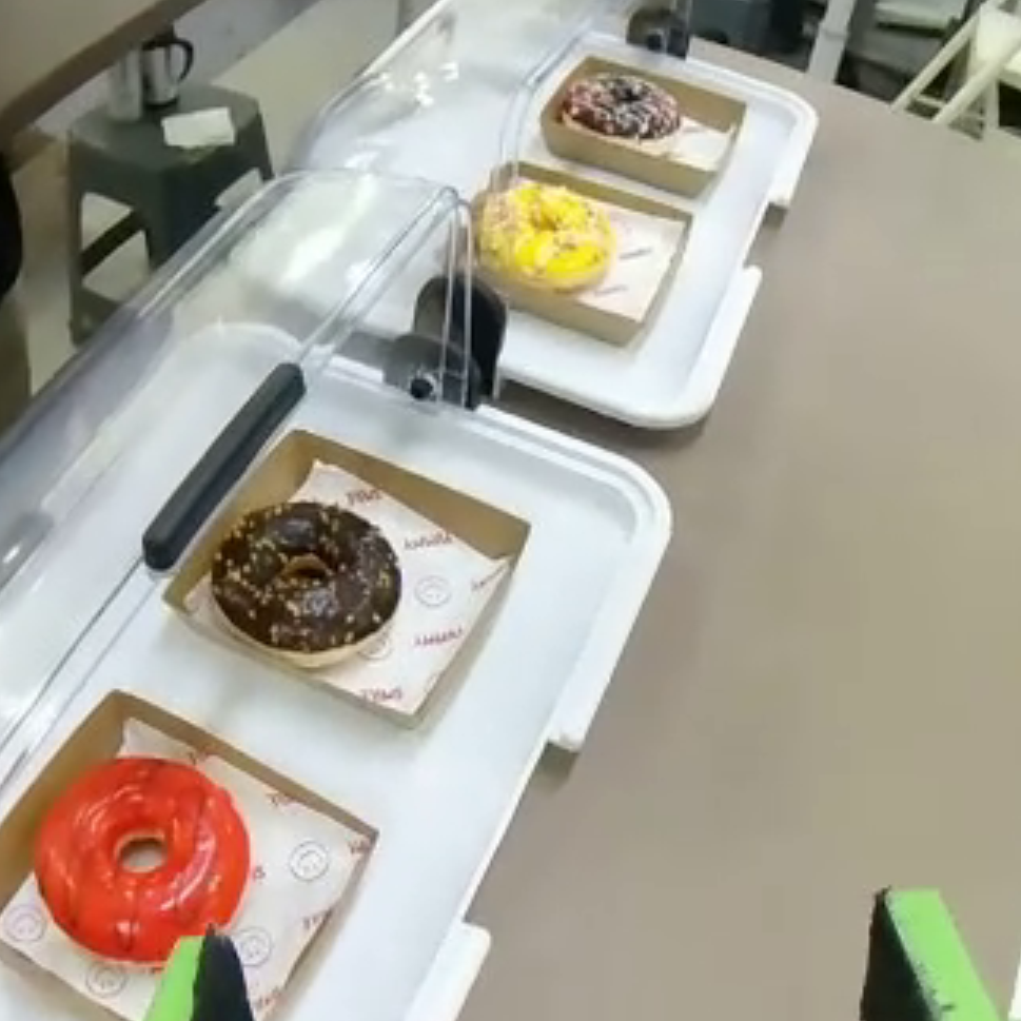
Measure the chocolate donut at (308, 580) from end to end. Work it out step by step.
True size ≈ 9.0 cm
Edges: (230, 541), (391, 622)
Size in pixels = √((391 - 230)² + (622 - 541)²) = 180 px
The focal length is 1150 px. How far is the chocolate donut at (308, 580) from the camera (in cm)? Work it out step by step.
Depth = focal length × true size / size in pixels = 1150 × 9.0 / 180 = 57.5 cm
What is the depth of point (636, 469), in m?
0.618
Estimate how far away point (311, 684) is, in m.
0.527
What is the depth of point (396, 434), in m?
0.622
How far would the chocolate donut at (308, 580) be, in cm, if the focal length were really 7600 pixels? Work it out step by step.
Depth = focal length × true size / size in pixels = 7600 × 9.0 / 180 = 380.0 cm
